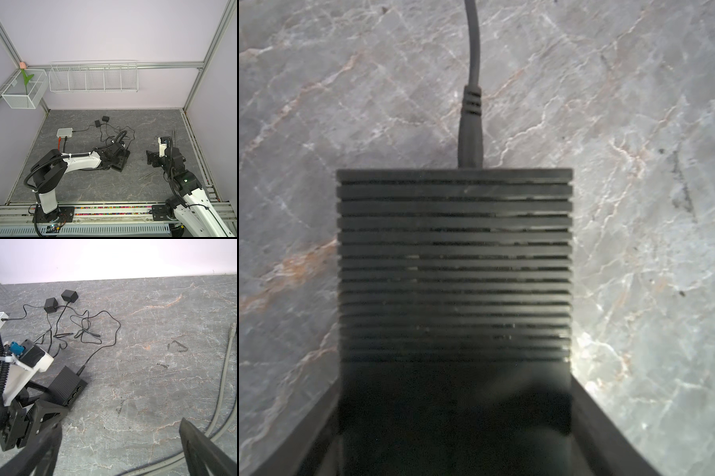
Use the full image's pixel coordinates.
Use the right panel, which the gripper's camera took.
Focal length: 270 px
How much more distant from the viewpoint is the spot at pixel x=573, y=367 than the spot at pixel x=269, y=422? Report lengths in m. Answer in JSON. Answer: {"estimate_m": 0.031}
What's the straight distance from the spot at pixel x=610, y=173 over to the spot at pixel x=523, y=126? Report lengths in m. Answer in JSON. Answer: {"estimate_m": 0.048}
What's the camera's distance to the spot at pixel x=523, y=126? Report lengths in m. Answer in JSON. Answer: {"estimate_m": 0.126}
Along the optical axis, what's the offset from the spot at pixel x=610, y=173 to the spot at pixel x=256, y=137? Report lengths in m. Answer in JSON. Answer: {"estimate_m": -0.038}
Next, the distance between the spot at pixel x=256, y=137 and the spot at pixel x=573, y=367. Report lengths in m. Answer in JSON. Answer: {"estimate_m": 0.161}
